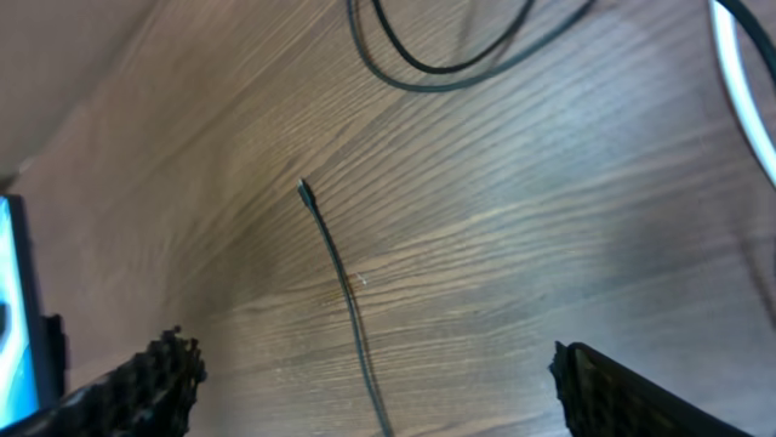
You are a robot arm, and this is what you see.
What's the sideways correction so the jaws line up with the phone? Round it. Left by 0.18 m.
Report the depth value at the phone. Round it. Roughly 0.19 m.
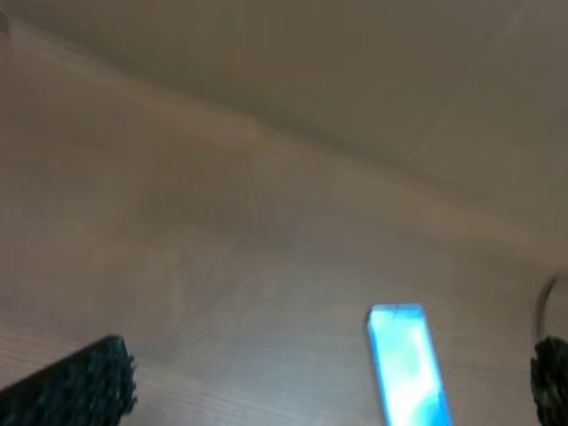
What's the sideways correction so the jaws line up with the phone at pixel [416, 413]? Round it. Right by 0.11 m.
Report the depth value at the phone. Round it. Roughly 0.44 m.
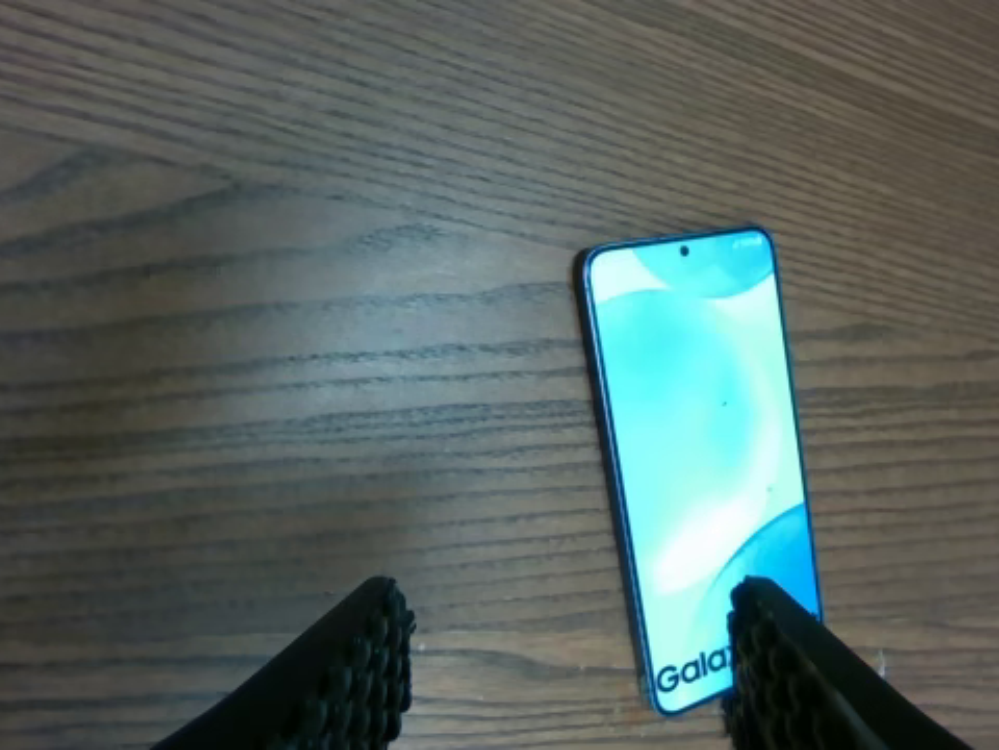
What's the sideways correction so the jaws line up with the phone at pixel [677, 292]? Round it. Right by 0.04 m.
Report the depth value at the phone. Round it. Roughly 0.22 m.
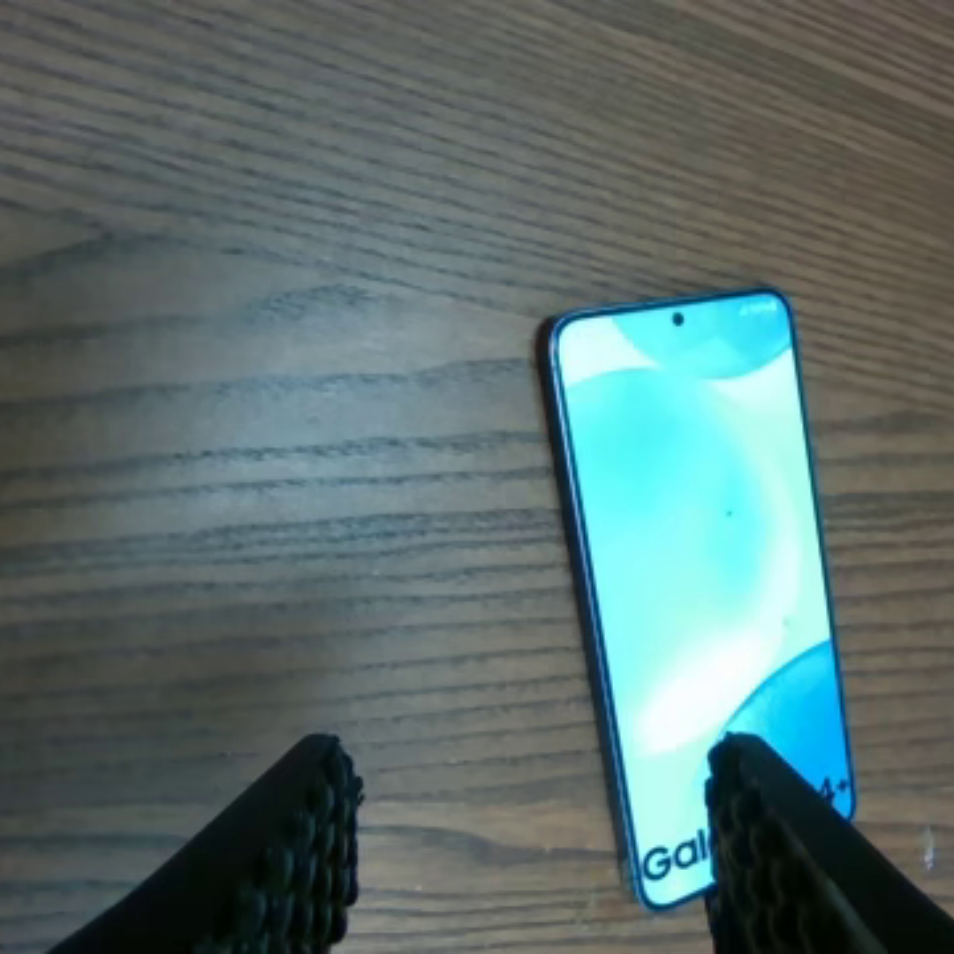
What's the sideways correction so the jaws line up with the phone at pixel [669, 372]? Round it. Right by 0.04 m.
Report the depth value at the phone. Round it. Roughly 0.22 m.
